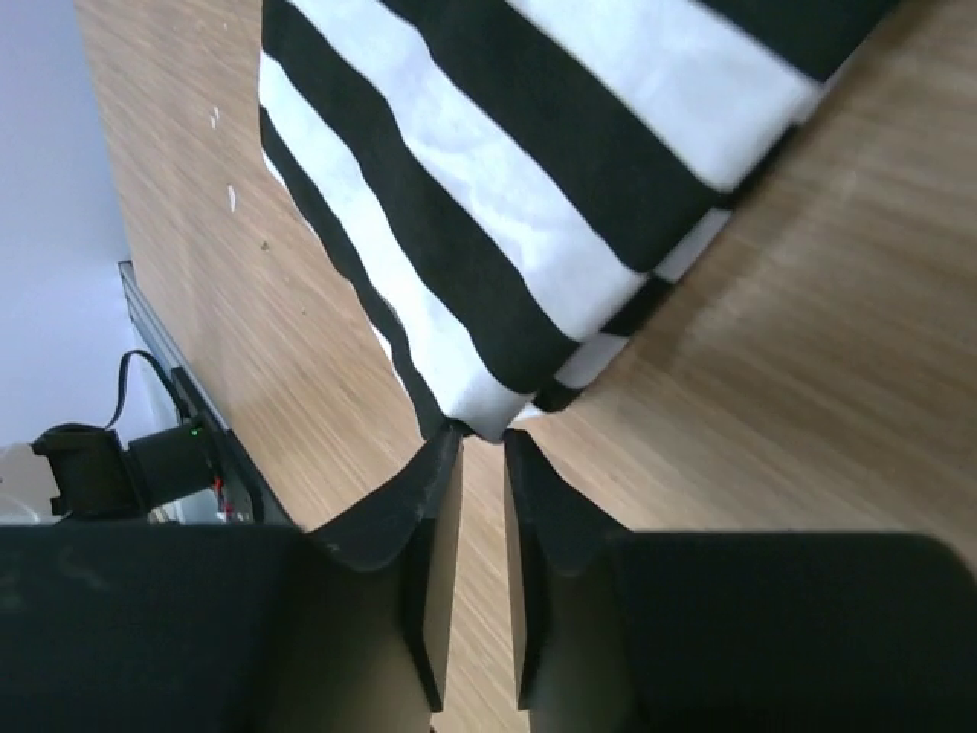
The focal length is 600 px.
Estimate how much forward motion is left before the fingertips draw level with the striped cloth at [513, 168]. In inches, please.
1.4 inches.
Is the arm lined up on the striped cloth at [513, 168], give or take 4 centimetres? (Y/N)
N.
